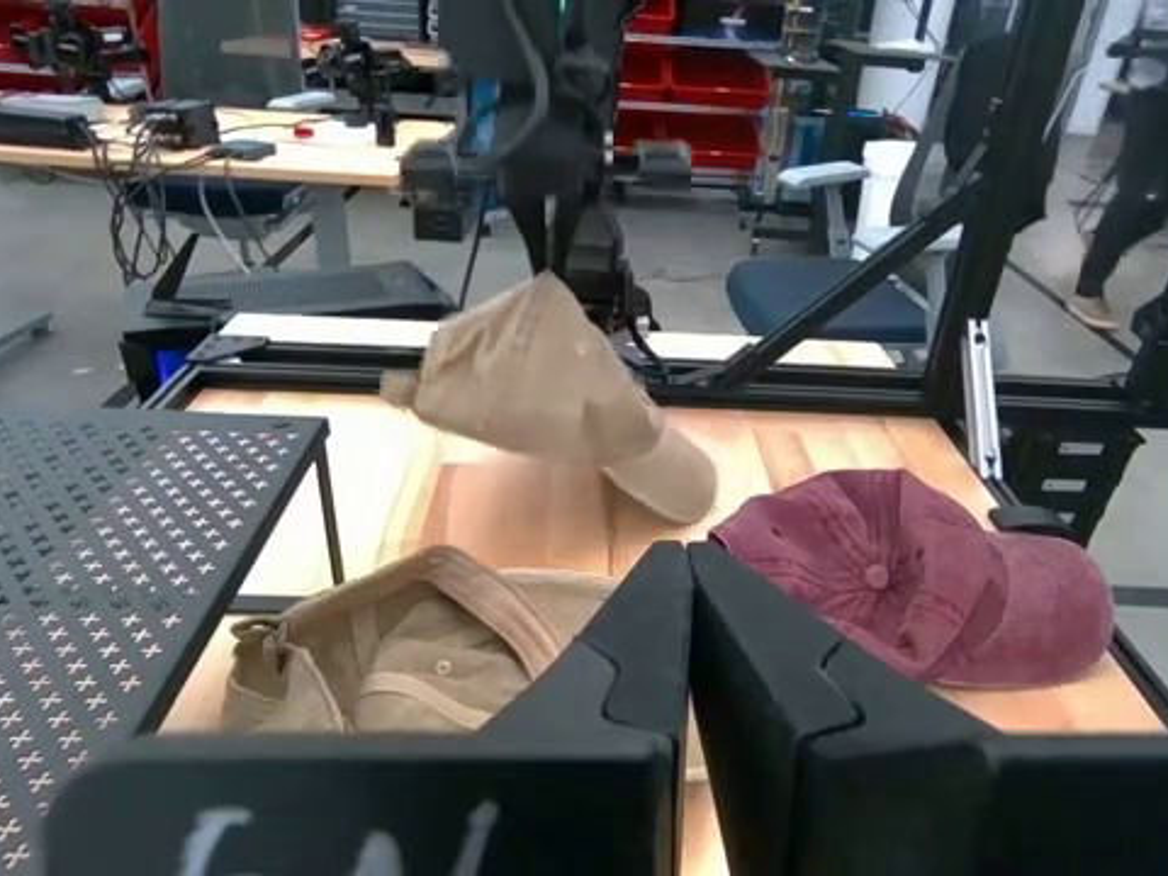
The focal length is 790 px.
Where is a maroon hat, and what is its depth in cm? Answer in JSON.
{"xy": [972, 607], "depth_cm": 47.3}
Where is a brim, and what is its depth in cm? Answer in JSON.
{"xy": [665, 478], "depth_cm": 62.1}
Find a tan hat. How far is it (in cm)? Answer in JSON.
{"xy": [400, 655], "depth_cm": 44.8}
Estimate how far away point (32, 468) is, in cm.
39.6
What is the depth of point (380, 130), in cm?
234.0
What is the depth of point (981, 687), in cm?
48.5
